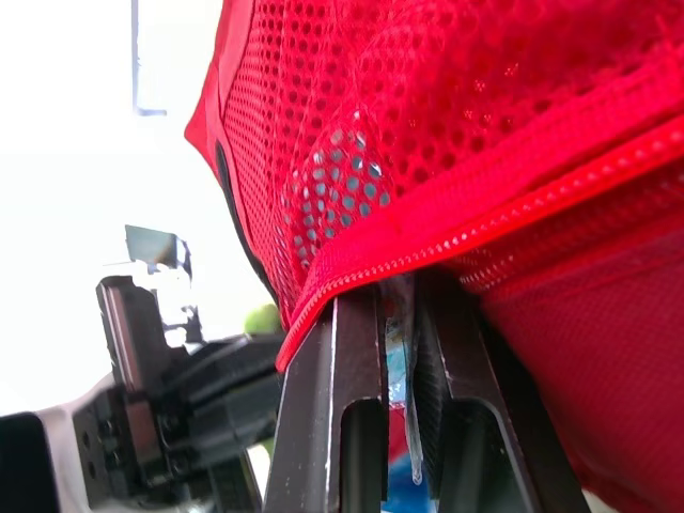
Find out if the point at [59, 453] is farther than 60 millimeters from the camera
yes
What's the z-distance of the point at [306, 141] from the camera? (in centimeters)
12.0 centimeters
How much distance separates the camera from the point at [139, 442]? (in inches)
5.3 inches
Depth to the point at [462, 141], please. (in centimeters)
7.4 centimeters
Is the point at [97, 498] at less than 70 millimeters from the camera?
no
